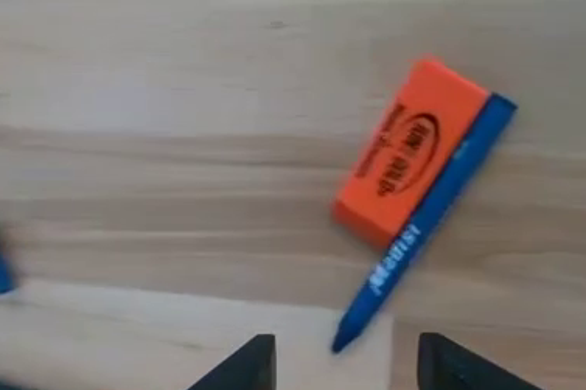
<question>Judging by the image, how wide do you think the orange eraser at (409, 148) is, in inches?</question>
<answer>about 0.8 inches</answer>
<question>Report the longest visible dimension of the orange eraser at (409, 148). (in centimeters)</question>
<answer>about 4.9 centimeters</answer>
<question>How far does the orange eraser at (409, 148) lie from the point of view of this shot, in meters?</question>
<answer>about 0.132 meters</answer>
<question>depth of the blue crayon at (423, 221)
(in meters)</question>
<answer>about 0.137 meters</answer>
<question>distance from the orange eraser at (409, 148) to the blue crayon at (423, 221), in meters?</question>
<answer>about 0.020 meters</answer>
